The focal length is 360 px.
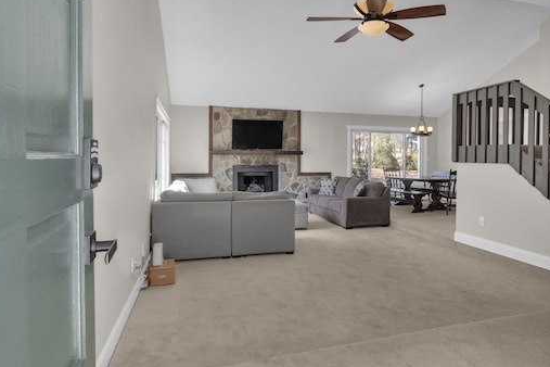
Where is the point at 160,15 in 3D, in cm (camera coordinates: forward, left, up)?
(513, 163, 239)

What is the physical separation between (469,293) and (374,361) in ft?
5.40

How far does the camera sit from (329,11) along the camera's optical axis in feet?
17.4

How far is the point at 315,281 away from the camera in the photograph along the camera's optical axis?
138 inches

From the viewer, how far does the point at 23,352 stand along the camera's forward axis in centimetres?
57

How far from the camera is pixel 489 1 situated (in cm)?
531

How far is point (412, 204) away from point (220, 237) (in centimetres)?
588

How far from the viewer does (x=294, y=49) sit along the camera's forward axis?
20.7ft

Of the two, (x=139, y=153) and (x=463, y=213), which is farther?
(x=463, y=213)

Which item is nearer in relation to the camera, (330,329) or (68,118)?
(68,118)

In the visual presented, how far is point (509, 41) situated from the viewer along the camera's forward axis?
6652 millimetres

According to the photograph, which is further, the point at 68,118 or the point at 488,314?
the point at 488,314

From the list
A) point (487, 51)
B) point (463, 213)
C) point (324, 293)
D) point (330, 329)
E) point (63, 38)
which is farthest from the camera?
point (487, 51)

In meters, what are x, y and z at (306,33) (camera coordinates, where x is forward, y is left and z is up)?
(5.86, -0.53, 2.52)

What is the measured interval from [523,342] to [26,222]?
2.57 metres

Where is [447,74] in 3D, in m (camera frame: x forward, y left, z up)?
(7.57, -3.83, 2.42)

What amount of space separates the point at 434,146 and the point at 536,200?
6.63 m

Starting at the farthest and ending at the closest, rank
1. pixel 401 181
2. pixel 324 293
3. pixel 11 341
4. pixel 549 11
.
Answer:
pixel 401 181 > pixel 549 11 > pixel 324 293 > pixel 11 341

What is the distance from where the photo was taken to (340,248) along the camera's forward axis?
187 inches

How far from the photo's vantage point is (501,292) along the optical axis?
311cm

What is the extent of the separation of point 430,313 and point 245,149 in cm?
629

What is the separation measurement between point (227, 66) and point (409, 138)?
19.1 ft

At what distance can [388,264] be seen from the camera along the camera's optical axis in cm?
402
